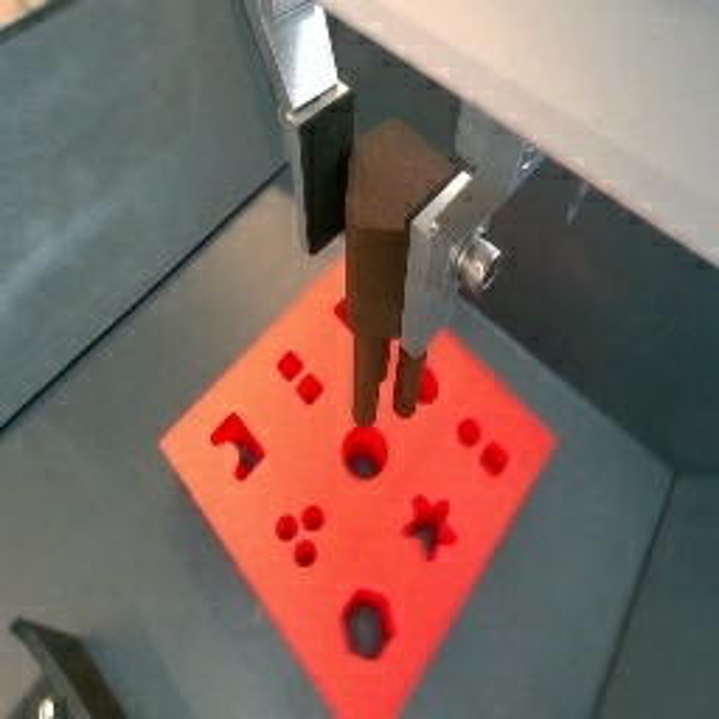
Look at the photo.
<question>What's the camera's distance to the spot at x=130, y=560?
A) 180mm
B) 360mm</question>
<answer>B</answer>
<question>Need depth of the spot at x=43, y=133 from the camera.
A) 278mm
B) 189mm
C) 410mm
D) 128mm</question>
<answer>C</answer>
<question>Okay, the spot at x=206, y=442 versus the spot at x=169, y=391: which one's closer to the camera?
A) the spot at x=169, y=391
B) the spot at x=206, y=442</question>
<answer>B</answer>
